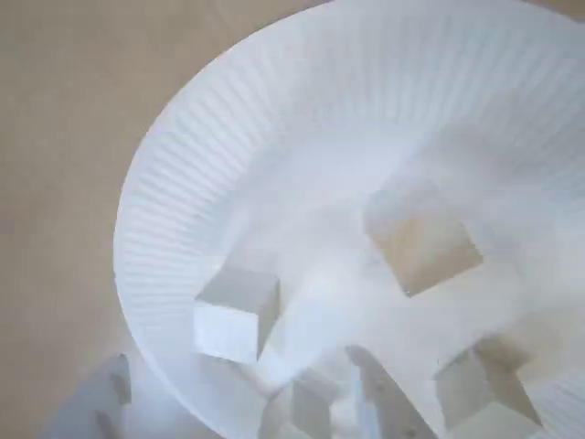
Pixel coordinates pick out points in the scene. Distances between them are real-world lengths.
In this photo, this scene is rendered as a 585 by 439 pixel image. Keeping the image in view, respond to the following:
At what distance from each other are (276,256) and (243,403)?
65 mm

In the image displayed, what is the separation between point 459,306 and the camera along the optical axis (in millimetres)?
155

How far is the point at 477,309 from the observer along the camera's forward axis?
154mm

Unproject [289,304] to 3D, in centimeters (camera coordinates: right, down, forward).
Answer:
(-1.3, 2.9, 16.4)

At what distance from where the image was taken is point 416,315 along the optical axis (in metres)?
0.158

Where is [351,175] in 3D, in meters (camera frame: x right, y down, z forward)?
(0.006, -0.011, 0.139)

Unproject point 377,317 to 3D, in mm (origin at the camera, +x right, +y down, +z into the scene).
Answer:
(16, 33, 161)

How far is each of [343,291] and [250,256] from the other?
1.23 inches

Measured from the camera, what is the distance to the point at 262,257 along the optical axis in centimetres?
15.7

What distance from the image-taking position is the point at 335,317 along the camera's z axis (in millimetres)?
163

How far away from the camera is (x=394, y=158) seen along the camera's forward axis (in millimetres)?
134

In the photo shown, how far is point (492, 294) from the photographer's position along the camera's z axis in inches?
5.92

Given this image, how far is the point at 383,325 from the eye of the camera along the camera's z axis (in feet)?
0.531

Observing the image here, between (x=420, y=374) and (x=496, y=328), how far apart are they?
0.106ft

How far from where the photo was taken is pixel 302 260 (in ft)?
0.510

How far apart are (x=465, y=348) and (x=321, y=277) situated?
0.182 ft

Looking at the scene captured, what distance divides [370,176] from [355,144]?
1.1 cm

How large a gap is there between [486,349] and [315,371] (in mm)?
62
